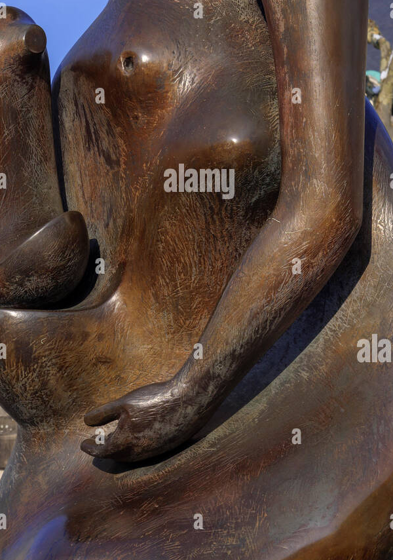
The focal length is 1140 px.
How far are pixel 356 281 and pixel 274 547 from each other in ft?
1.96

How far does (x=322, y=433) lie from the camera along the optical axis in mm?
2325

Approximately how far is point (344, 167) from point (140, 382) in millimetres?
691

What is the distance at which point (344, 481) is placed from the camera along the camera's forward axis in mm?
2247

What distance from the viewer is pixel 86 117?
2717 mm

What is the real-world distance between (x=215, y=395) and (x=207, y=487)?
7.6 inches

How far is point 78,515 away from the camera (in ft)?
7.86

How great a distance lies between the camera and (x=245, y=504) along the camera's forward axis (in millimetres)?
2252

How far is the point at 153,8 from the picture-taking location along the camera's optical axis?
261 centimetres

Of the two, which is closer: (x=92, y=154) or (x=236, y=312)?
(x=236, y=312)

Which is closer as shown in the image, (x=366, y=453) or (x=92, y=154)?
(x=366, y=453)

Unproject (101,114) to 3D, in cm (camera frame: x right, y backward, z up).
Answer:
(-22, -267, 39)

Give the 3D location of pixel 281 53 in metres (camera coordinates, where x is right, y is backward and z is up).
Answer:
(0.17, -2.32, 0.47)

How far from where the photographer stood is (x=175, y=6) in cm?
260

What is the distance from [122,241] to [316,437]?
670 mm

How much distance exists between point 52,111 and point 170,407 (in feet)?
2.93

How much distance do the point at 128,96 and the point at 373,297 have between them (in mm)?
721

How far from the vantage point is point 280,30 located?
231 cm

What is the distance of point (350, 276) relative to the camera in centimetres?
245

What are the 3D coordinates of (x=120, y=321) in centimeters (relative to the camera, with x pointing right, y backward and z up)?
(-17, -258, -9)
